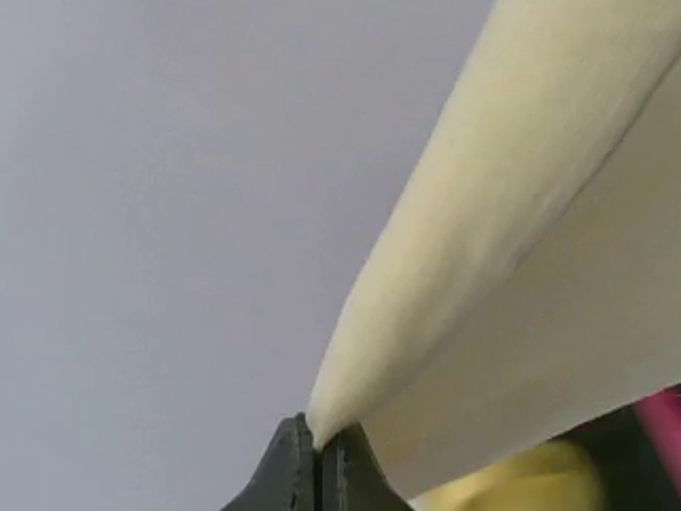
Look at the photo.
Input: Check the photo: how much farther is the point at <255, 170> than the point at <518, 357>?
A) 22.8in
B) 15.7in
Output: B)
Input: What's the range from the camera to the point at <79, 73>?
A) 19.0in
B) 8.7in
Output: A)
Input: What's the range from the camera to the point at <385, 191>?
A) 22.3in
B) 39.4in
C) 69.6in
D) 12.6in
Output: A)
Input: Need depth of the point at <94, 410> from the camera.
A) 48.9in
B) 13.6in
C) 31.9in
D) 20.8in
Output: D)
